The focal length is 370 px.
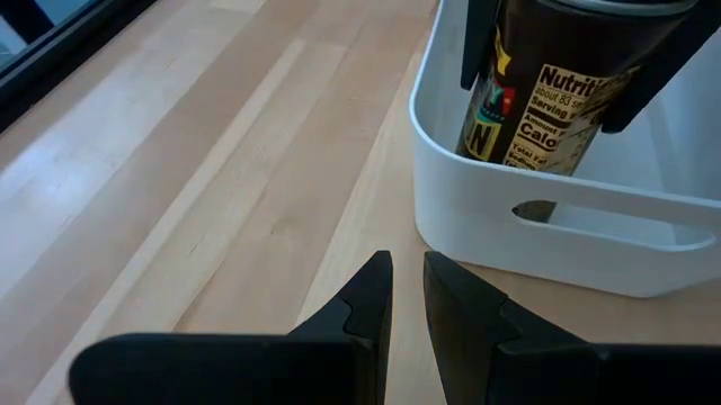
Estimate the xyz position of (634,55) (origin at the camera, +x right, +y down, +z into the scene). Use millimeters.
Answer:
(72, -40, 95)

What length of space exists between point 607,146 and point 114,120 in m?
0.309

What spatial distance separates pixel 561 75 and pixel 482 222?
0.056m

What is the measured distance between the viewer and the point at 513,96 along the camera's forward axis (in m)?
0.110

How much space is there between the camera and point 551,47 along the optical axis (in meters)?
0.095

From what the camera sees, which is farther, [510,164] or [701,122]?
[701,122]

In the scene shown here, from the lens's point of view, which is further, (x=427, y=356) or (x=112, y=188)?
(x=112, y=188)

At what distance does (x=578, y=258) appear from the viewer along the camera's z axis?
0.473 feet

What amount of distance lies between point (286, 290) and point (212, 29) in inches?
9.26

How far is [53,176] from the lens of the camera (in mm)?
218

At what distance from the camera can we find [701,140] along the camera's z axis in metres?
0.169

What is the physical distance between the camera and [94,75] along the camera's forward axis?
26.8 centimetres

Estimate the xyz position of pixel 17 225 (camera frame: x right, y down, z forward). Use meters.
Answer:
(-0.192, 0.011, 0.200)

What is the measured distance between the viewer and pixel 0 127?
9.44 inches

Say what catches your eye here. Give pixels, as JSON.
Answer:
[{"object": "tray wall", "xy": [586, 225]}]

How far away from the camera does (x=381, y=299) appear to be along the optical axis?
0.073 metres

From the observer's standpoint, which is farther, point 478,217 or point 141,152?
point 141,152

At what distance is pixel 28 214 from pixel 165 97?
10.7cm
